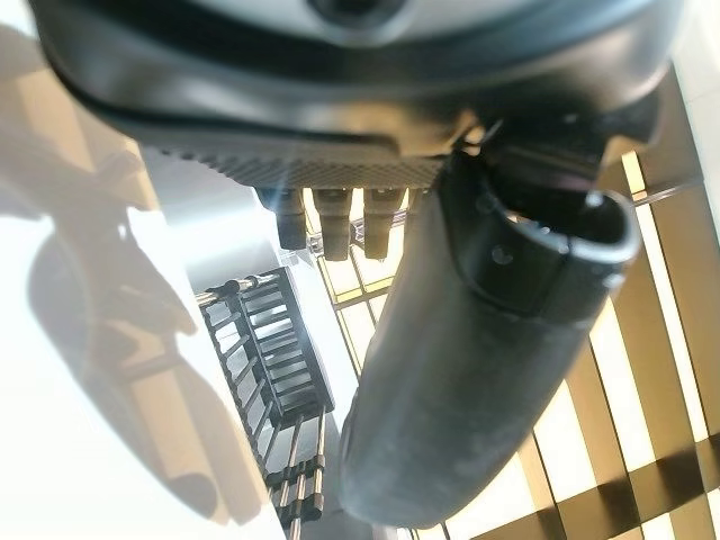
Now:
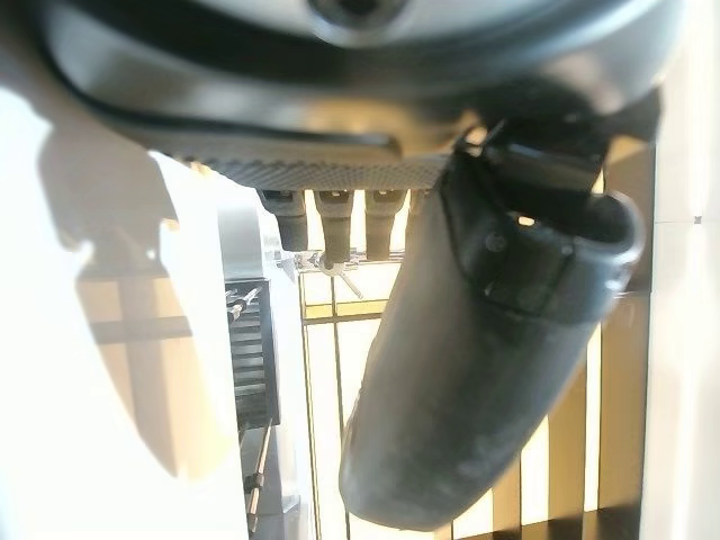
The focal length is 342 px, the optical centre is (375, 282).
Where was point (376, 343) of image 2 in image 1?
on the gripper
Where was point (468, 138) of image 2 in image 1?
on the gripper
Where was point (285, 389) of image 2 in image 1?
[332, 376]
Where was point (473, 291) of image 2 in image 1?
on the gripper
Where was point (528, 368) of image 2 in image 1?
on the gripper
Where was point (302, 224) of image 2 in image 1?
on the gripper
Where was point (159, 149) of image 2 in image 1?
on the gripper
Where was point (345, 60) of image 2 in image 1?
on the gripper
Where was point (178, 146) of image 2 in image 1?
on the gripper
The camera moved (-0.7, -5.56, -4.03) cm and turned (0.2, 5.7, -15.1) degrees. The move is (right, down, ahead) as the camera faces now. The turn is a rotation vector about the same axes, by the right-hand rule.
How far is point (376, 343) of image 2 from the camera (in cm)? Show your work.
Match in image 1: it moves with the camera, so can't triangulate
Depth by eye ≈ 7.1 cm
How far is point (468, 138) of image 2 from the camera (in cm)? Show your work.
Match in image 1: it moves with the camera, so can't triangulate
Depth by eye ≈ 5.7 cm
